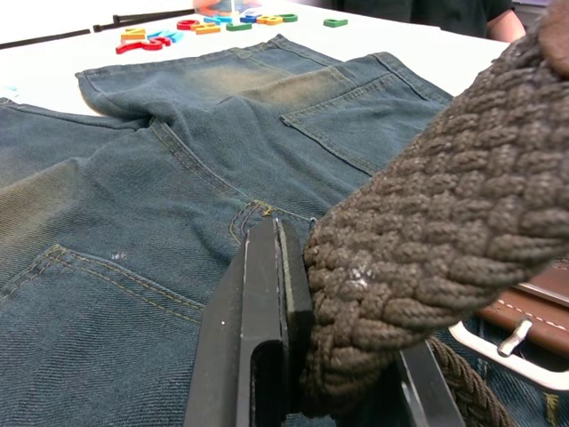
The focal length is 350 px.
From where the picture was taken, the brown braid at (426,223) is about 2 inches away.
Looking through the camera, pixel (195,257) is about 7 inches away.
Measured from the camera, pixel (140,64) is 17 inches away.
Pixel (324,84) appears at a camera distance of 14 inches.
